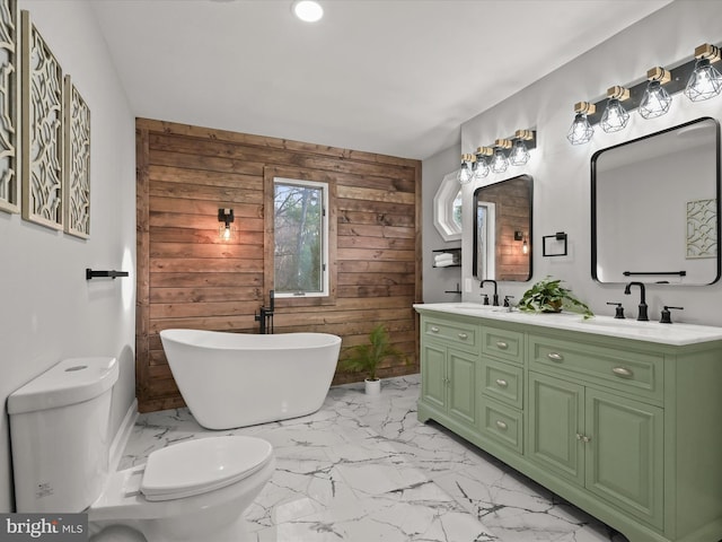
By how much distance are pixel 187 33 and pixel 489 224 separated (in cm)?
244

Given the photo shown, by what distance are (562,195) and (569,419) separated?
1398 millimetres

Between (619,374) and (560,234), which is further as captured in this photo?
(560,234)

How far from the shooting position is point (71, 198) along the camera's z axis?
1674mm

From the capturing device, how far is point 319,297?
4.08 metres

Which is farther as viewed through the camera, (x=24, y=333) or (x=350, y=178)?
(x=350, y=178)

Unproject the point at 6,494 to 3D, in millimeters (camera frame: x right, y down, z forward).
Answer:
(-938, 589, 1061)

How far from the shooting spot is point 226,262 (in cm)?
370

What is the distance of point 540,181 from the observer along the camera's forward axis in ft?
9.07

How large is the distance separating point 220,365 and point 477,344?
180cm

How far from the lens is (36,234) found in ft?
4.31

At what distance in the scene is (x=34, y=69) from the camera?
129 centimetres

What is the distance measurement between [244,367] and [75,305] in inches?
56.7

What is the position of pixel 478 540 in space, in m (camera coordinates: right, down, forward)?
(0.51, 1.17, 1.75)

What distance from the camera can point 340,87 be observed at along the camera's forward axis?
9.45 feet

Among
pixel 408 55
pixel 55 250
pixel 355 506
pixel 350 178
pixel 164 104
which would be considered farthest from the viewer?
pixel 350 178

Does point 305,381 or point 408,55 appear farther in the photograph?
point 305,381

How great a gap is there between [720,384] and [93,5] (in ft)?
11.0

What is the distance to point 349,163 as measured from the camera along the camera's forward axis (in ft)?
14.0

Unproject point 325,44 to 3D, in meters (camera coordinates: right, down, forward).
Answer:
(-0.21, -1.32, 2.35)

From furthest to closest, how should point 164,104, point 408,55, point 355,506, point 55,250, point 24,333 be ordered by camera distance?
point 164,104 > point 408,55 > point 355,506 > point 55,250 > point 24,333

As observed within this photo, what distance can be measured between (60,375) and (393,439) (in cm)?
212

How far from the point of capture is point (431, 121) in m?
3.49
